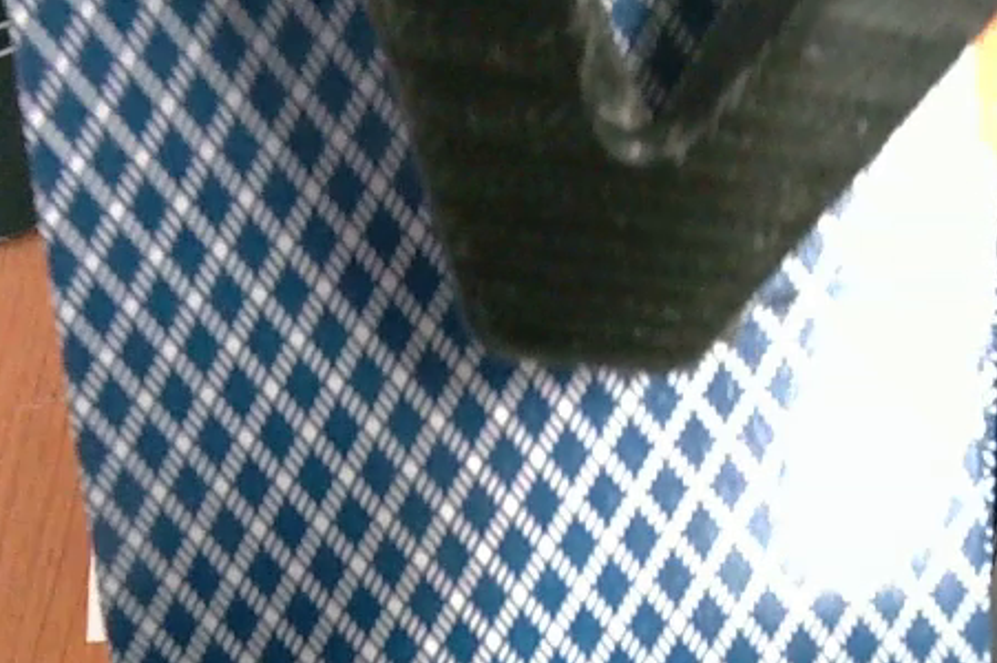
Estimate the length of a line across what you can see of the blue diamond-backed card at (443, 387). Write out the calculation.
True size ~ 6.7 cm
Opposite edges: (71, 387), (993, 387)
Apparent size = 993 - 71 = 922 px
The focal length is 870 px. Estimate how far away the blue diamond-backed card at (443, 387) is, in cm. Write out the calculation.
Depth = focal length * true size / apparent size = 870 * 6.7 / 922 = 6.3 cm
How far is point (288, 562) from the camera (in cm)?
6.3
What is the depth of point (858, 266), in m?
0.062
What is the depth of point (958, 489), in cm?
6.5
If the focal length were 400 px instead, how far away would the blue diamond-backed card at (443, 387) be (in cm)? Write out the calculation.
Depth = focal length * true size / apparent size = 400 * 6.7 / 922 = 2.9 cm
